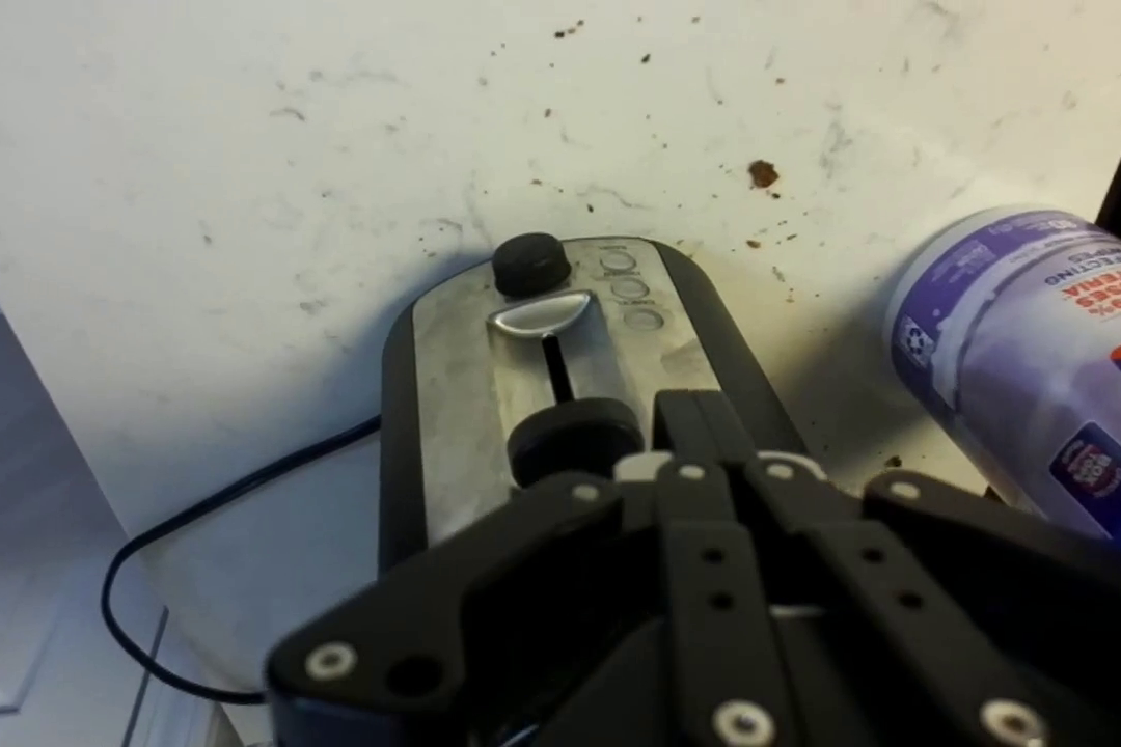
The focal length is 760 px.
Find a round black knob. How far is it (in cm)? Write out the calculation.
Position in the image: (529, 263)
Endpoints: (494, 275), (565, 254)
Size in pixels = √((565 − 494)² + (275 − 254)²) = 74 px
Actual size ≈ 2.7 cm
Distance = focal length × actual size / size in pixels = 760 × 2.7 / 74 = 27.7 cm
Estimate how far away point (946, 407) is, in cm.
33.5
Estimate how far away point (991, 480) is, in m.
0.323
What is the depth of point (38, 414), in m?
0.828
